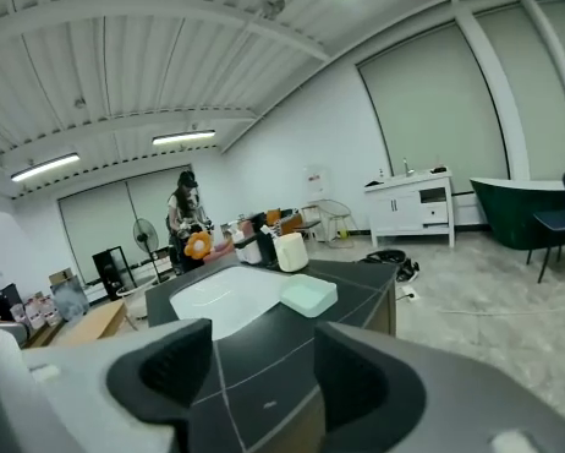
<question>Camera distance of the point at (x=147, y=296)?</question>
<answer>~59 centimeters</answer>
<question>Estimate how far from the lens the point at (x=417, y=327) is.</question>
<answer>~93 centimeters</answer>
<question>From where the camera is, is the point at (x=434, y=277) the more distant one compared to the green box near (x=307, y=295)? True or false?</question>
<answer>true</answer>
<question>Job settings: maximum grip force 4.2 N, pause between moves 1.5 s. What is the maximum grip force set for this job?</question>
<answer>The maximum grip force is 4.2 N.</answer>
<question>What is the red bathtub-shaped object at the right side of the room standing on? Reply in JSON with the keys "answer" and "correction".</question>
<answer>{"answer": "the floor", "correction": "The tub-shaped object is dark green, not red."}</answer>
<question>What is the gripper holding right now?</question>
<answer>Nothing, its jaws are empty.</answer>
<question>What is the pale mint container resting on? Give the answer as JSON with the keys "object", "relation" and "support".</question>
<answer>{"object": "pale mint container", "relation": "on", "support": "dark tabletop"}</answer>
